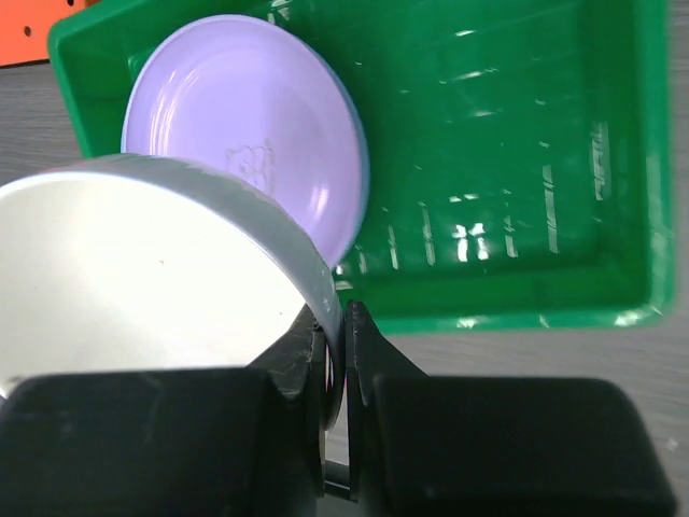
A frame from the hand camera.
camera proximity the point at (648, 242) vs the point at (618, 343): the point at (648, 242)
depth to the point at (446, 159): 285 mm
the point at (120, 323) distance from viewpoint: 163 mm
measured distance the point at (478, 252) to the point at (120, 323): 225 mm
